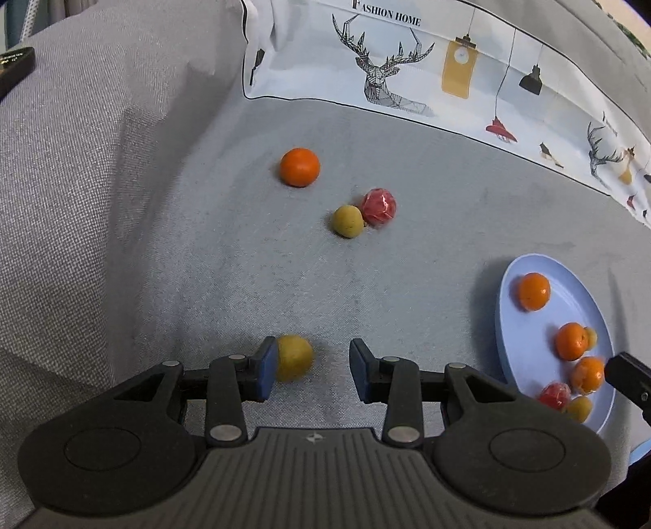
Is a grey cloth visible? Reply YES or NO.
YES
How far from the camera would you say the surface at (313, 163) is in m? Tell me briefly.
0.269 metres, roughly.
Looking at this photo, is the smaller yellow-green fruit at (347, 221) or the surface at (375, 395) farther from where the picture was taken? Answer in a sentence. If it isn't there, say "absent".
The smaller yellow-green fruit at (347, 221), it's more distant.
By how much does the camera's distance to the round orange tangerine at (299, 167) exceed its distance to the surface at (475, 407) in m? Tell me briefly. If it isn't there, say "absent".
Close to 0.198 metres.
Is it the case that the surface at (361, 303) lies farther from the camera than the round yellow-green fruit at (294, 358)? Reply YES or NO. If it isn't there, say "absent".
YES
